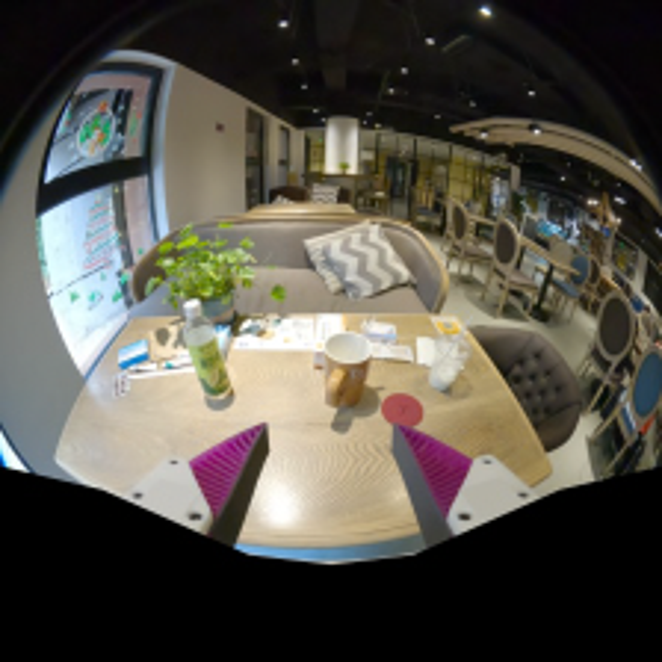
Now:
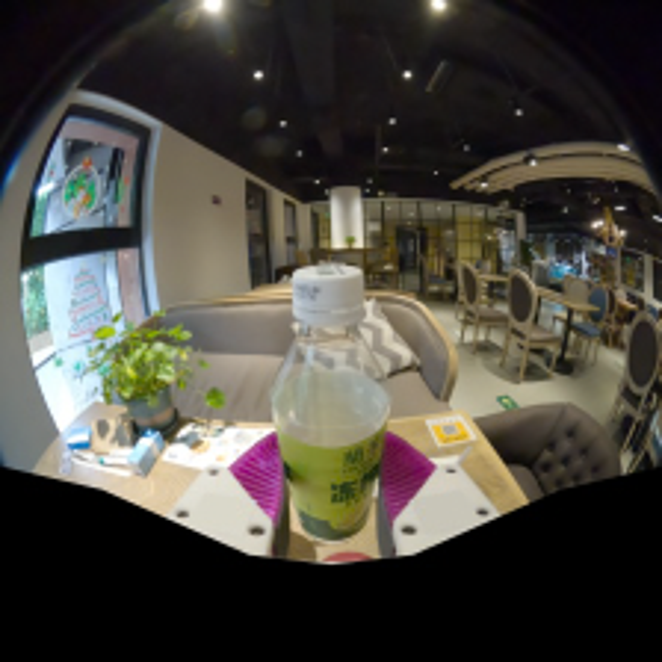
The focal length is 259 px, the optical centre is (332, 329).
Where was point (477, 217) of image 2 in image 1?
[472, 161]
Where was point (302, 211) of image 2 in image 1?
[296, 136]
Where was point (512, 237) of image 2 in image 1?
[505, 186]
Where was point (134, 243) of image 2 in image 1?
[144, 172]
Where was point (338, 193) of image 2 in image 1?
[335, 122]
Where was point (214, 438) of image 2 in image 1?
[275, 327]
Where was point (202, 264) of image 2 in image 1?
[205, 187]
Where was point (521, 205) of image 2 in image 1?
[518, 160]
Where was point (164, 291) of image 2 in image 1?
[172, 213]
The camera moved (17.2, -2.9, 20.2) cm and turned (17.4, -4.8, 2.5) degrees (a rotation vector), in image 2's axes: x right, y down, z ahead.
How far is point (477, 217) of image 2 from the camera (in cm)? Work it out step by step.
Match in image 1: (472, 161)
Lens distortion: too large to triangulate
Estimated depth ≈ 528.5 cm
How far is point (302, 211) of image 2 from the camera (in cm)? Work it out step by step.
Match in image 1: (296, 136)
Lens distortion: too large to triangulate
Estimated depth ≈ 579.3 cm
